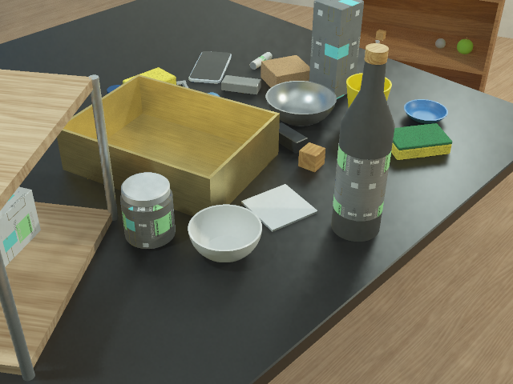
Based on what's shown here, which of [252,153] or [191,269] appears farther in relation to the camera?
[252,153]

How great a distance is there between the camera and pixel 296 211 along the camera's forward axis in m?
1.096

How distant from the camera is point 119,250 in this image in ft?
3.347

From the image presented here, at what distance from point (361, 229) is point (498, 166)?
346 millimetres

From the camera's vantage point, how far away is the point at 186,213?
43.03 inches

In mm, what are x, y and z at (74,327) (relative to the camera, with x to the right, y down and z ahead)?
(-239, 178, 896)

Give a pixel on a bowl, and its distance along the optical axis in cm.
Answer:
[426,110], 136.7 cm

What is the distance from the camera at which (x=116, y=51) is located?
5.210 ft

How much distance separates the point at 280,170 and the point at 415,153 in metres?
0.246

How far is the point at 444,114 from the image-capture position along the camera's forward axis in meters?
1.334

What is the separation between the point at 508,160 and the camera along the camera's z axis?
1.231m

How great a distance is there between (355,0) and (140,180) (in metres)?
0.607

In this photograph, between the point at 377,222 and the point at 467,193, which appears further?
the point at 467,193

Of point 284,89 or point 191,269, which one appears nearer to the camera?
point 191,269

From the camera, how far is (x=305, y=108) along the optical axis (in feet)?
4.490

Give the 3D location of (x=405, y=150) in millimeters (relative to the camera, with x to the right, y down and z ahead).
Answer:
(266, -74, 1216)

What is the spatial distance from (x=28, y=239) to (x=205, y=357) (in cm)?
33.9

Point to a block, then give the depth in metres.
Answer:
(312,157), 1.178 metres

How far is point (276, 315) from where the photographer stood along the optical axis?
0.917 meters
